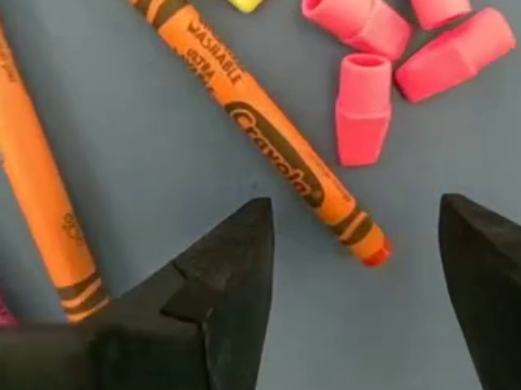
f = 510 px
> Is the pointing axis of your fingers within 0.7 in of the orange crayon seen at (231, 95)?
(a) No
(b) Yes
a
> How far is the orange crayon seen at (231, 95) from where the picture was taken?
(a) 2.4 in
(b) 4.0 in
b
